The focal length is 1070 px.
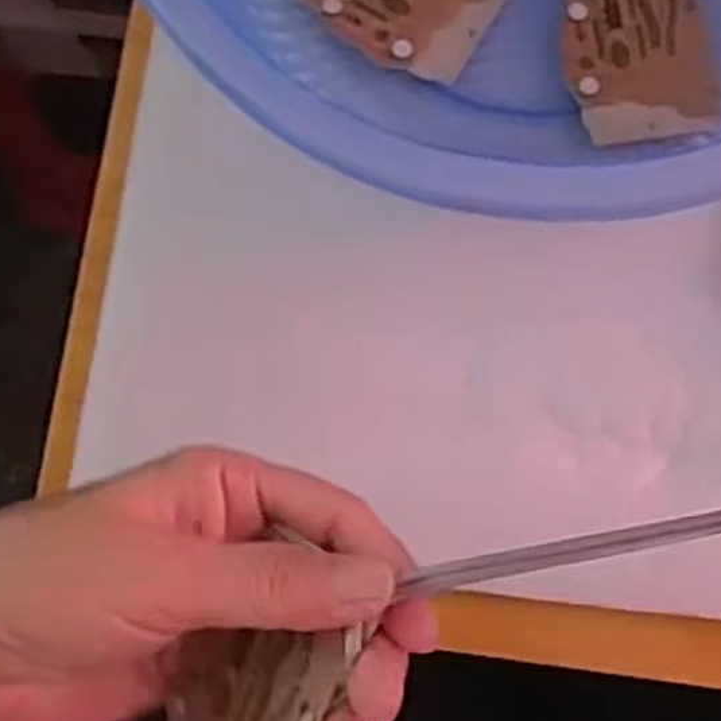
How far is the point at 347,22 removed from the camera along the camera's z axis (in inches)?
17.21

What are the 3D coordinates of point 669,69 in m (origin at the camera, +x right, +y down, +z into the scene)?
(0.122, -0.114, 0.421)

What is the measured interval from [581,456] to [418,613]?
0.143 metres

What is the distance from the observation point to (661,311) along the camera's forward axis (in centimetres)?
41.2

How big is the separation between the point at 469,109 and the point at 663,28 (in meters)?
0.083

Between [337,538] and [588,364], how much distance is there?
0.518ft

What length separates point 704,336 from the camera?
410 mm

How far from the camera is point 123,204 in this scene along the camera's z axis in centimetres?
44.0

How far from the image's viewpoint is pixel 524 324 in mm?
412

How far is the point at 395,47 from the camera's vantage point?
43.4 cm

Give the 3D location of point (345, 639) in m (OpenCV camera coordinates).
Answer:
(-0.004, 0.073, 0.277)

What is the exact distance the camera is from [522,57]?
1.427 ft

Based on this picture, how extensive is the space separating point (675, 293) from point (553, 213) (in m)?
0.098

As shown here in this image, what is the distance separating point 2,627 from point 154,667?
0.060 meters

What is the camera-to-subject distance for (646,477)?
0.406 meters

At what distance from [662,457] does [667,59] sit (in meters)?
0.157

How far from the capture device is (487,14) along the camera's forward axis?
0.436 m

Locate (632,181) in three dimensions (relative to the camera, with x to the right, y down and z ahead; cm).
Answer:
(8.7, -5.7, 33.7)
